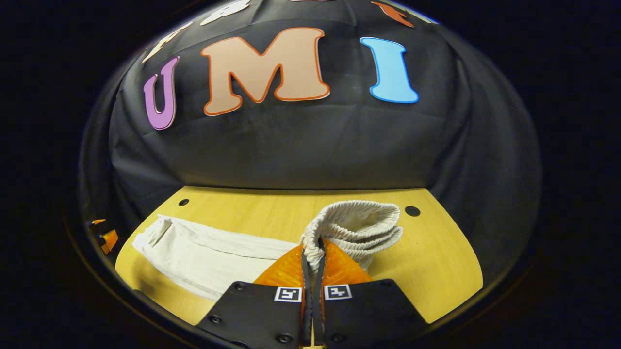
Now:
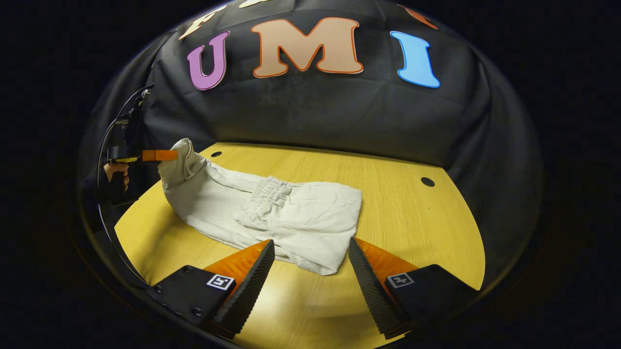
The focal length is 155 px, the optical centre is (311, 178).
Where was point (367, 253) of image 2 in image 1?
moved
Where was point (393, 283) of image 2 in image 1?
on the gripper
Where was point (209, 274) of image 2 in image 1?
on the gripper
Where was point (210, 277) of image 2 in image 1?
on the gripper
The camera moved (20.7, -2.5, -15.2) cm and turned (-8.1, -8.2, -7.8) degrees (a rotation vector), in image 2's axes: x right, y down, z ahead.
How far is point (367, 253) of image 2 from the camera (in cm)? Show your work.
In image 1: it moved, so can't triangulate
Depth by eye ≈ 11.2 cm
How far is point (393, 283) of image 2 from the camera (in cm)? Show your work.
In image 1: it moves with the camera, so can't triangulate
Depth by eye ≈ 6.0 cm
